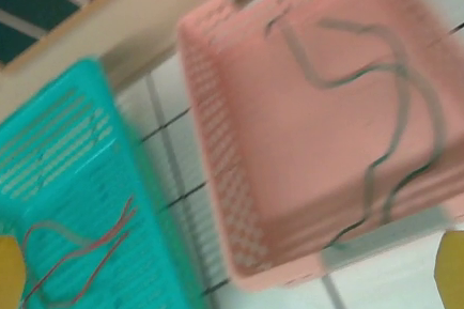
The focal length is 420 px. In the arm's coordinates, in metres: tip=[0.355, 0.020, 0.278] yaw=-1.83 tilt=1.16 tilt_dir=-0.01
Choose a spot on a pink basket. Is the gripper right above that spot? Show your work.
Pink basket: at (291, 144)
Going straight down, the gripper lands: below the image
Gap right in the image ≈ -0.071 m
Gap up in the image ≈ 0.178 m
Image right, in the arm's axes = (cos(yaw), sin(yaw)) = (cos(-1.83), sin(-1.83)) = (-0.256, -0.967)
Image up, in the arm's axes = (-sin(yaw), cos(yaw)) = (0.967, -0.256)
Move = gap right * image right + gap up * image up = -0.071 * (-0.256, -0.967) + 0.178 * (0.967, -0.256) = (0.190, 0.023) m
Goal = tip + move = (0.355, 0.020) + (0.190, 0.023) = (0.545, 0.043) m
Length of the move = sqrt(0.190^2 + 0.023^2) = 0.191 m
Lined up (within 0.02 m)? 0.191 >= 0.02, so no
